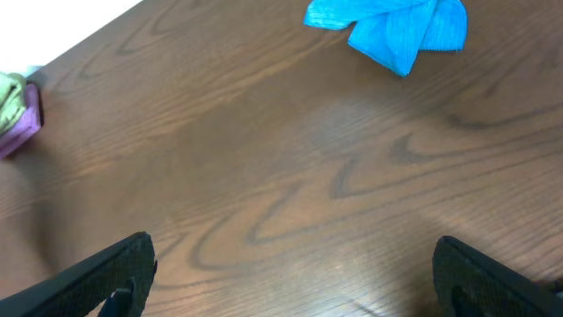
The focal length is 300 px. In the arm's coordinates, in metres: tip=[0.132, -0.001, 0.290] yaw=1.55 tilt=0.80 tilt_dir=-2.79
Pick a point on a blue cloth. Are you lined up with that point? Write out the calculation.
Blue cloth: pixel (408, 14)
Where the gripper would land if lowered vertically: (379, 247)
Gap right in the picture ~ 0.066 m
Gap up in the picture ~ 0.299 m
Picture right, in the arm's axes = (cos(yaw), sin(yaw)) = (cos(1.55), sin(1.55)) = (0.021, 1.000)
Picture up, in the arm's axes = (-sin(yaw), cos(yaw)) = (-1.000, 0.021)
Move = gap right * picture right + gap up * picture up = 0.066 * (0.021, 1.000) + 0.299 * (-1.000, 0.021) = (-0.298, 0.072) m
New position = tip + move = (0.132, -0.001) + (-0.298, 0.072) = (-0.166, 0.071) m
Distance to move = sqrt((-0.298)**2 + 0.072**2) = 0.307 m
Lined up (within 0.02 m)? 0.307 >= 0.02, so no
